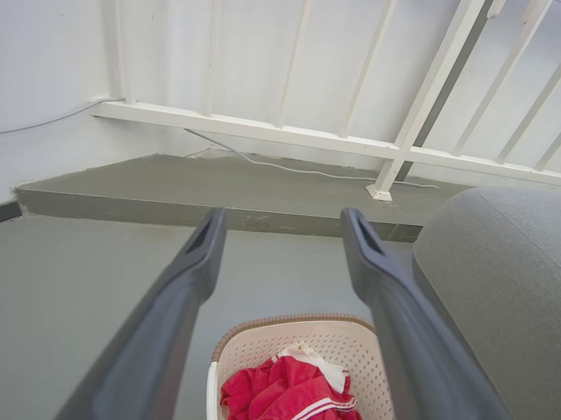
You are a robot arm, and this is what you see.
Using depth, how far is the surface at (522, 261) from the surface at (47, 346)?
Answer:
roughly 31 inches
From this vantage point, how far off is the surface at (516, 37)?
Answer:
About 32 inches from the camera.
I want to know how far the surface at (30, 210) is from the camera.
Answer:
26 inches.
Let me know the depth of the surface at (525, 395).
Answer:
Looks like 16 inches.
Compare the surface at (456, 113) with the surface at (522, 261): which one is closer to the camera?
Answer:
Should be the surface at (522, 261).
I need to know which of the surface at (478, 51) and the surface at (47, 346) is farther from the camera.
Answer:
The surface at (478, 51) is deeper.
